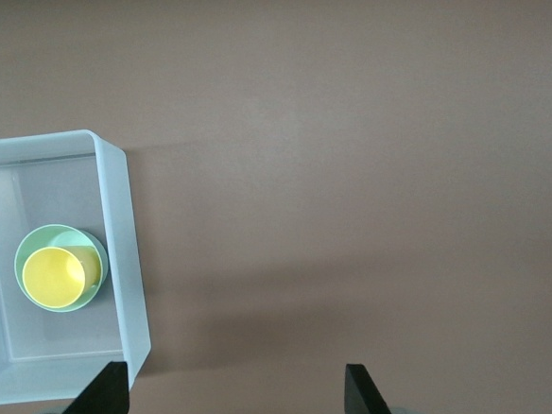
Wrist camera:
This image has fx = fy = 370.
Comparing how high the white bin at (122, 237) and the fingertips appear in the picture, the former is higher.
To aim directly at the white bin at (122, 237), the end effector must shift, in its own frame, up.
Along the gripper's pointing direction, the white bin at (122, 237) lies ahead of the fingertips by 30cm.
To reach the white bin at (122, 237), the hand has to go left.
